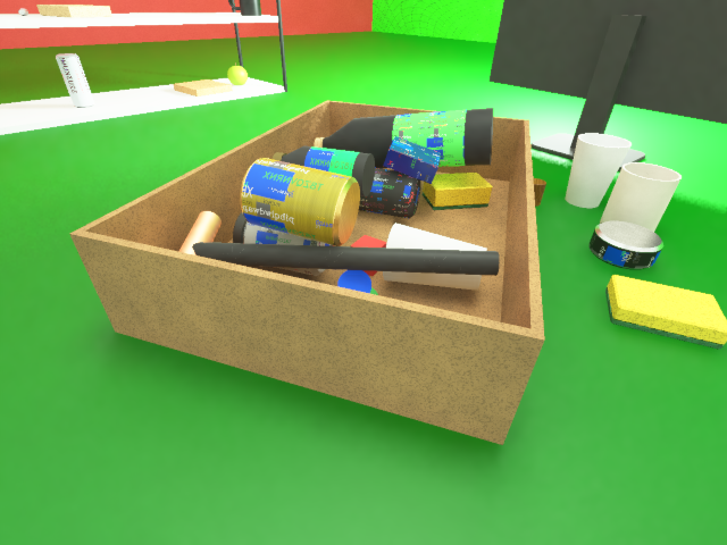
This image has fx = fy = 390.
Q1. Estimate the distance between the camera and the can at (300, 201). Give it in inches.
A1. 15.3 inches

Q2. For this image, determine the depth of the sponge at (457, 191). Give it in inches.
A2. 25.9 inches

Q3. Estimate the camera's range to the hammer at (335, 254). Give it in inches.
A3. 16.0 inches

